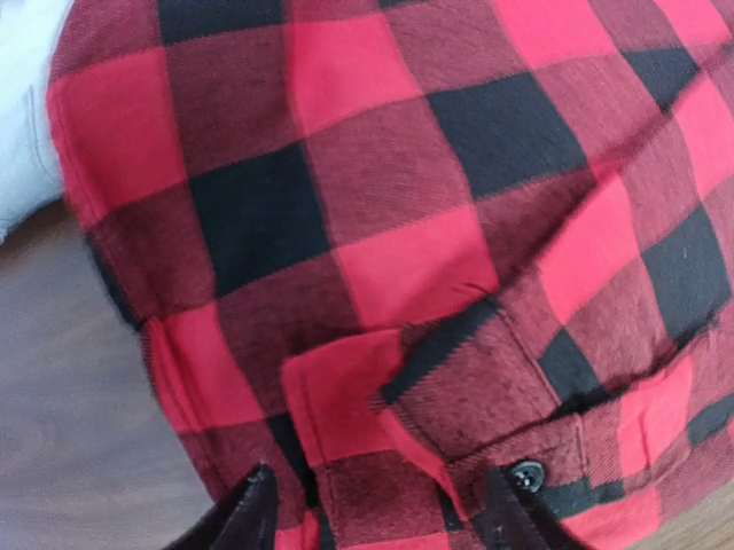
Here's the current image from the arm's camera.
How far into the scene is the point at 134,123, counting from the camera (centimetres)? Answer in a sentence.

The distance between the lens and the point at 134,123 is 8.1 cm.

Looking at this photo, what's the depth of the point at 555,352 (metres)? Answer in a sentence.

The camera sees the point at 555,352 at a depth of 0.098 m.

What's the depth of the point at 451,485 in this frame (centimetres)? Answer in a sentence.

In camera coordinates, the point at 451,485 has a depth of 9.9 cm.

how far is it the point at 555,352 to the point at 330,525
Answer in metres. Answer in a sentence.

The point at 555,352 and the point at 330,525 are 0.087 m apart.

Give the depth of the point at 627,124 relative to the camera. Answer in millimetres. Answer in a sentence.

The point at 627,124 sits 102 mm from the camera.

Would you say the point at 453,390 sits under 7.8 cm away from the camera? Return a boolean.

False

